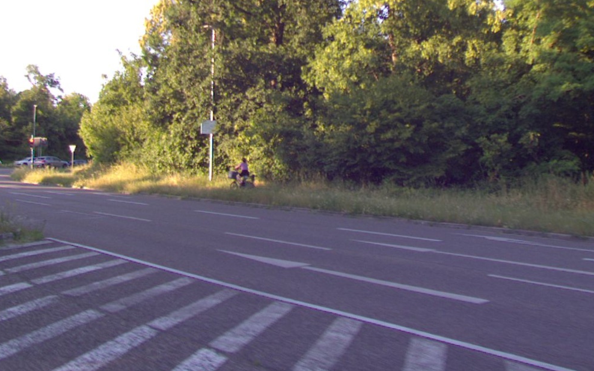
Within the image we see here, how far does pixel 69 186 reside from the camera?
34.5 metres

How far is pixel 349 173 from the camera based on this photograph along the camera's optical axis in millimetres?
27709

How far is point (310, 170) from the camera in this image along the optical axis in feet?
94.9

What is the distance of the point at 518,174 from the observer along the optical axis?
27.3 metres

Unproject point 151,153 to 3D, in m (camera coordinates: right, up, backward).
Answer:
(-10.08, 2.14, -41.51)

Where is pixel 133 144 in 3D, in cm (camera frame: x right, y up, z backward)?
(-1231, 300, -4524)

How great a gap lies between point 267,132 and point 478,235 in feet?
49.9

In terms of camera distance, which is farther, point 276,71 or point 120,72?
point 120,72

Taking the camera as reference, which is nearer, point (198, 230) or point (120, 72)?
point (198, 230)

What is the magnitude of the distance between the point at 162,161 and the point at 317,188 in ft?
53.4

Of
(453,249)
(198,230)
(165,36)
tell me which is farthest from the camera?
(165,36)

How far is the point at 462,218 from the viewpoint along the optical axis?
17026 mm

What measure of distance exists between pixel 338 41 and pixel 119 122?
22064 mm

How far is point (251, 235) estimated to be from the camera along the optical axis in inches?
524

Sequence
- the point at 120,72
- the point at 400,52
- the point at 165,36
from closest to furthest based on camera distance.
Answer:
the point at 400,52 → the point at 165,36 → the point at 120,72

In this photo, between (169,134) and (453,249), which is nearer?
(453,249)

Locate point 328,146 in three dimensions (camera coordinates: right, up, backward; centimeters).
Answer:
(156, 186, -2932)

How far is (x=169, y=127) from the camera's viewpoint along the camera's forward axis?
35.0 meters

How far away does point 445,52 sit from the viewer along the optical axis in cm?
2935

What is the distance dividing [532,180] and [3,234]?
21598 mm

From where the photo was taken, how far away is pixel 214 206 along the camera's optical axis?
23.6 meters

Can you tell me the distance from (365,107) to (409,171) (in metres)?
3.33

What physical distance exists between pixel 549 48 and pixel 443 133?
22.1 ft
